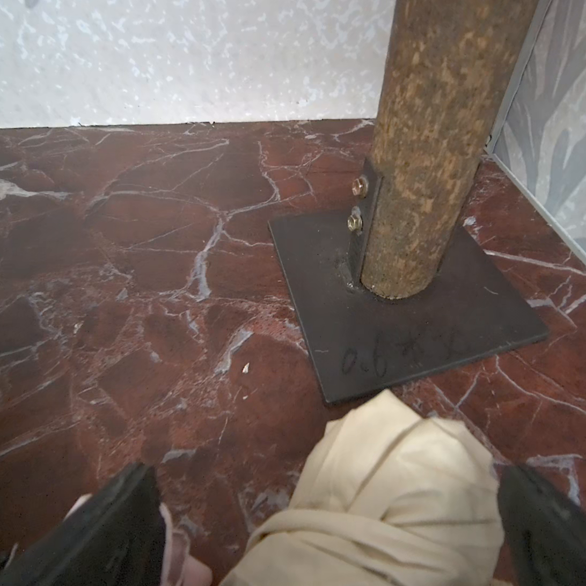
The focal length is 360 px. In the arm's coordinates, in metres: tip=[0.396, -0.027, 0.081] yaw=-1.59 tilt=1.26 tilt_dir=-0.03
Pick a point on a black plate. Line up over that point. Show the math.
Black plate: pixel (409, 326)
Going straight down, the gripper lands at: (327, 503)
Offset right in the picture ≈ 0.050 m
Offset up in the picture ≈ 0.102 m
Picture right, in the arm's axes = (cos(yaw), sin(yaw)) = (cos(-1.59), sin(-1.59)) = (-0.019, -1.000)
Picture up, in the arm's axes = (-sin(yaw), cos(yaw)) = (1.000, -0.019)
Move = offset right × picture right + offset up × picture up = 0.050 × (-0.019, -1.000) + 0.102 × (1.000, -0.019) = (0.101, -0.052) m
Target = tip + move = (0.396, -0.027) + (0.101, -0.052) = (0.497, -0.079) m
Distance to move = √(0.101² + (-0.052)²) = 0.114 m
Lined up before the move (within 0.02 m)? 0.114 ≥ 0.02, so no
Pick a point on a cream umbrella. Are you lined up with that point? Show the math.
Cream umbrella: pixel (387, 505)
Going straight down, the gripper lands at: (327, 503)
Offset right in the picture ≈ 0.018 m
Offset up in the picture ≈ -0.002 m
Picture right, in the arm's axes = (cos(yaw), sin(yaw)) = (cos(-1.59), sin(-1.59)) = (-0.019, -1.000)
Picture up, in the arm's axes = (-sin(yaw), cos(yaw)) = (1.000, -0.019)
Move = offset right × picture right + offset up × picture up = 0.018 × (-0.019, -1.000) + (-0.002) × (1.000, -0.019) = (-0.002, -0.018) m
Target = tip + move = (0.396, -0.027) + (-0.002, -0.018) = (0.394, -0.045) m
Distance to move = √((-0.002)² + (-0.018)²) = 0.018 m
Lined up (within 0.02 m)? 0.018 < 0.02, so yes
